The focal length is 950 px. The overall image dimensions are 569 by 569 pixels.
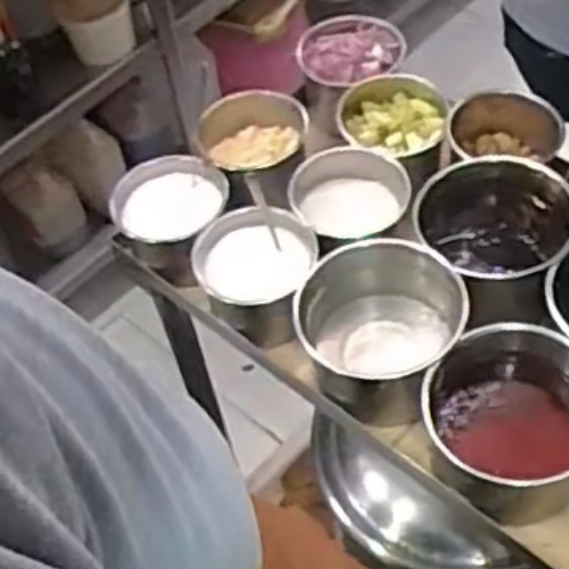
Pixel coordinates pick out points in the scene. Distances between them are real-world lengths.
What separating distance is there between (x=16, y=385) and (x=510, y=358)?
66.4 centimetres

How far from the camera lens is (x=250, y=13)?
1993mm

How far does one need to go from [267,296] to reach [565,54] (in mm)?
478

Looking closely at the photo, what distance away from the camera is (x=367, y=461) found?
1.294 meters

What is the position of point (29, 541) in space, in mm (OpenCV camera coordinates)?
(-63, 63, 231)

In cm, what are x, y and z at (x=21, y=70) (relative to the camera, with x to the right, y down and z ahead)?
(-42.1, -34.0, 156.6)

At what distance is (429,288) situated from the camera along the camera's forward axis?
890mm

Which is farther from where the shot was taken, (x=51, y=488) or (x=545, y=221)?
(x=545, y=221)

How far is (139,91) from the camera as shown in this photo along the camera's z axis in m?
1.798

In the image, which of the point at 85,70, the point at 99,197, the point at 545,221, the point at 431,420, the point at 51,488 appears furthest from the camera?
the point at 99,197

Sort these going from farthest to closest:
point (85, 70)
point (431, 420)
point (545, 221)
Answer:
1. point (85, 70)
2. point (545, 221)
3. point (431, 420)

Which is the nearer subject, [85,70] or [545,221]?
[545,221]

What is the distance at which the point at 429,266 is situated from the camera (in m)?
0.880

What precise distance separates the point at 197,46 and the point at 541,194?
1031mm

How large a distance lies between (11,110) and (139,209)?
0.735 meters

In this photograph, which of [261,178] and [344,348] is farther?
[261,178]

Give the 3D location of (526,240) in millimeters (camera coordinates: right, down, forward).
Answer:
(239, -43, 936)

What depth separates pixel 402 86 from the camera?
106.4 centimetres

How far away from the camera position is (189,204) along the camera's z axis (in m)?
1.045

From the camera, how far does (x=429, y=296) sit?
89.7 centimetres

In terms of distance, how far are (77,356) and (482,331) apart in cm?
58.9

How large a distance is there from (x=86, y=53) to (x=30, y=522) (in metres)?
1.529

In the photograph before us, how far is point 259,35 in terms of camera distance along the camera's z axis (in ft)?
6.281
